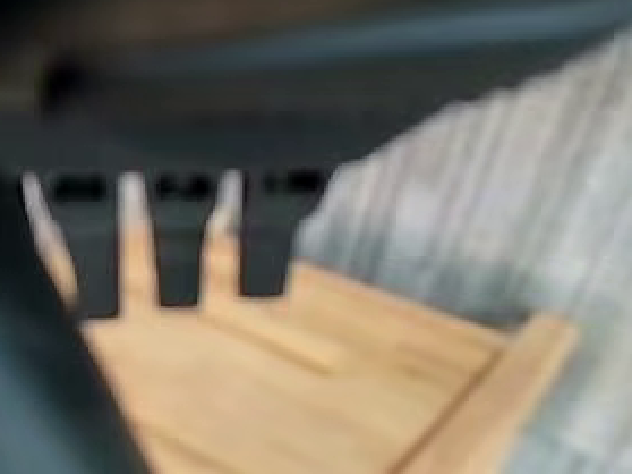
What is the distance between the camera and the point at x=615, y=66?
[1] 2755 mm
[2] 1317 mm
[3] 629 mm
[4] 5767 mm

3

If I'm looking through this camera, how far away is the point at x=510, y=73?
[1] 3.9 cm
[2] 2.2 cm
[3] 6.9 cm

3

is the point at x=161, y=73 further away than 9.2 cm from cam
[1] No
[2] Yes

1

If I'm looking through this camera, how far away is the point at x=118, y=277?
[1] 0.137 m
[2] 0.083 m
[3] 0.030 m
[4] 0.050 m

1

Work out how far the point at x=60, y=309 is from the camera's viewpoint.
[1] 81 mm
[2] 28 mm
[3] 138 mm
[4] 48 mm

1

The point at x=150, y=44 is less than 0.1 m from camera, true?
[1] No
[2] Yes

2

